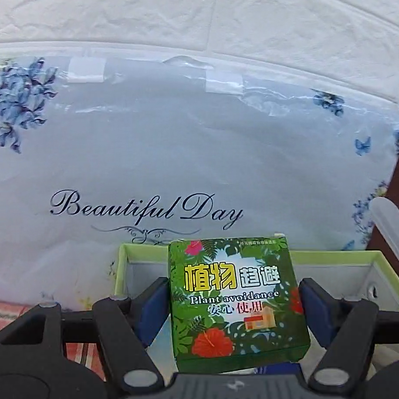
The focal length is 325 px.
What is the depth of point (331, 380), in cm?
5.8
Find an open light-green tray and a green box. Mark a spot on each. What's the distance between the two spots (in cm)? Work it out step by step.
Open light-green tray: pixel (340, 257), depth ≈ 33.2 cm
Green box: pixel (238, 302), depth ≈ 13.1 cm
Difference across the image ≈ 11.2 cm
Depth difference = 33.2 - 13.1 = 20.1 cm
Total distance = sqrt(difference across the image^2 + depth difference^2) = sqrt(11.2^2 + 20.1^2) = 23.0 cm
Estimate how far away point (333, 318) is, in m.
0.103
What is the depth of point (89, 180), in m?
0.247
